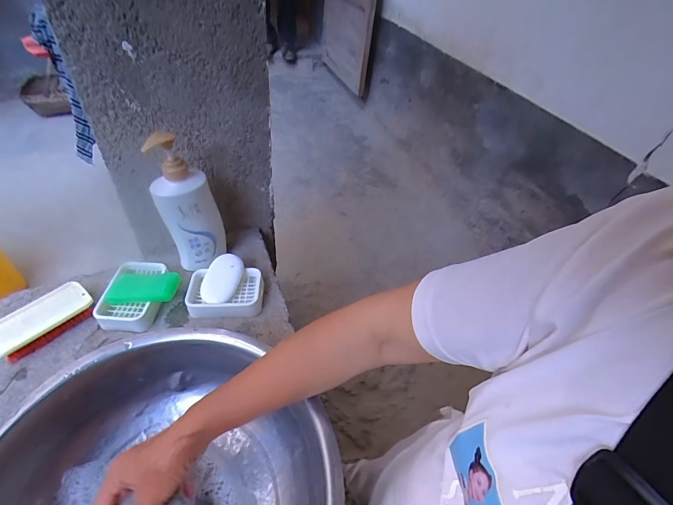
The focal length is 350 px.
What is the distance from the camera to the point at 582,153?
1.22m

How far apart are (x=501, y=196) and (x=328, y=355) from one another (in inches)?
59.20

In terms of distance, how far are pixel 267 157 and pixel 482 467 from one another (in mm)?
567

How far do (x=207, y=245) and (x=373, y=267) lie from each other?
946 mm

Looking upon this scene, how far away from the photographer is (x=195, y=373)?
0.47m

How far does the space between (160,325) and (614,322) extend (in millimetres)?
571

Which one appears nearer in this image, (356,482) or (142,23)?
(142,23)

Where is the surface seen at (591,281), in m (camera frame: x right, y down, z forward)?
(0.134, 0.015, 0.184)

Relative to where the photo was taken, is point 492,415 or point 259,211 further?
point 259,211

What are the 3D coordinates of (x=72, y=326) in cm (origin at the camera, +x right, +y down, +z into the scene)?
(-41.3, 11.6, 54.6)

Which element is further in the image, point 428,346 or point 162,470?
point 162,470

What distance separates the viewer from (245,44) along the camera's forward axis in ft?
1.63

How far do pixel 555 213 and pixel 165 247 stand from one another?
1412 mm

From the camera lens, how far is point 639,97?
1.03m

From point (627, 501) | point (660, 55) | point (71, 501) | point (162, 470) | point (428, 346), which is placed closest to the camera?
point (627, 501)

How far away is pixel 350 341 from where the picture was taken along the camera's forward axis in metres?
0.32

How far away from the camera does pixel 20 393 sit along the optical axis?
1.571ft

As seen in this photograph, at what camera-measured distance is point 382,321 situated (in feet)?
1.06

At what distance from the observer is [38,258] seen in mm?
1762

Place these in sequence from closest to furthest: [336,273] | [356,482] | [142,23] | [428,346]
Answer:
[428,346] → [142,23] → [356,482] → [336,273]

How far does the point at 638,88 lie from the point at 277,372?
130.2 cm

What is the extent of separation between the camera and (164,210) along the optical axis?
54.0 centimetres

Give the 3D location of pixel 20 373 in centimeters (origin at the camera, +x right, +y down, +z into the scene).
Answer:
(-45.1, 17.2, 49.8)
